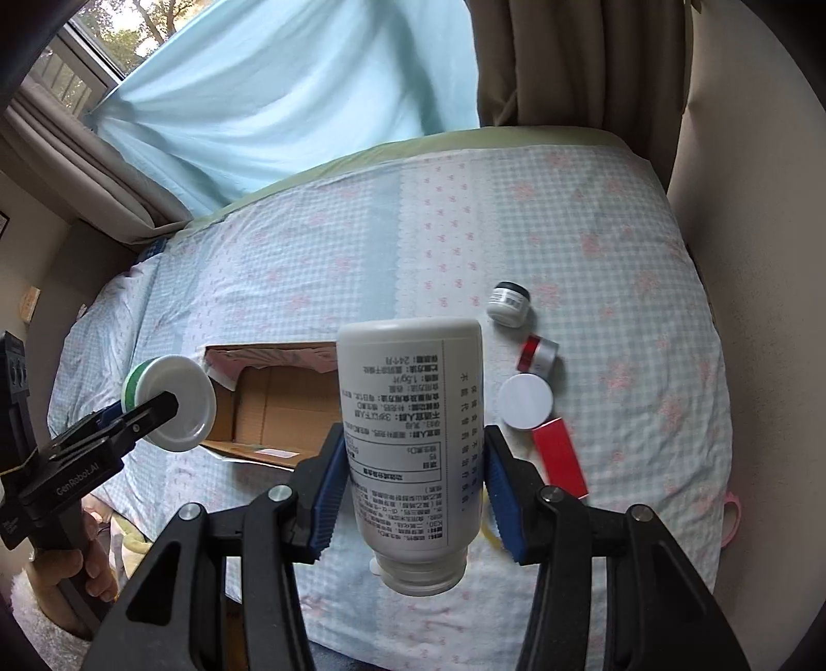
(1) If the two were slid sideways, each keeping its distance from the camera, until they overlapped in the picture, which of the white printed bottle at (413, 443) or the white-lidded jar at (526, 401) would be partly hidden?
Solution: the white-lidded jar
(2) If depth keying removed only the more distant of the white printed bottle at (413, 443) and the small black-lidded jar at (509, 305), would the small black-lidded jar at (509, 305) stay in the picture?
Solution: no
(3) If the camera panned right, would the red box at (559, 456)'s distance from the centre of the view grow?
Solution: no
(4) Looking at this photo directly, which side of the picture is the open cardboard box at (279, 407) on, right or left?
Solution: left
